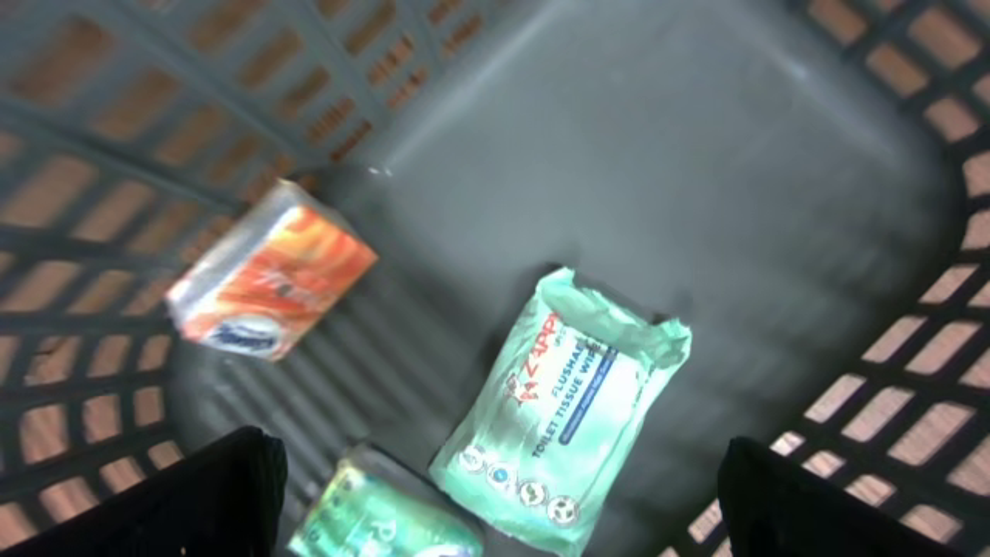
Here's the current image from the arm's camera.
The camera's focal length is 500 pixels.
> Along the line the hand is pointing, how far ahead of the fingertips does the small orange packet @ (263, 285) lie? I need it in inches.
About 4.6 in, forward only.
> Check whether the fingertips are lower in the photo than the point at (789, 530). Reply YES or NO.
NO.
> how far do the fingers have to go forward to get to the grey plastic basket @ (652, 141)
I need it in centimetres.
Around 18.7 cm to go.
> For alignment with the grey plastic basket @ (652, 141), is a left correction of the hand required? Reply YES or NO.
NO
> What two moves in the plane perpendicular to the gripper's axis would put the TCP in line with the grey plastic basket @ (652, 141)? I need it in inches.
The in-plane displacement from the gripper axis to the grey plastic basket @ (652, 141) amounts to 3.1 in right and 0.9 in up.
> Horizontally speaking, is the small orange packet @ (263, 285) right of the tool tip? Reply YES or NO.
NO
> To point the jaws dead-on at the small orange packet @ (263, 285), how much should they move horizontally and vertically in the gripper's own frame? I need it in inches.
It's 3.8 in left and 0.9 in down in the gripper's frame.
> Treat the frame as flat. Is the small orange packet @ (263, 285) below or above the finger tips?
The small orange packet @ (263, 285) appears above the finger tips in the frame.
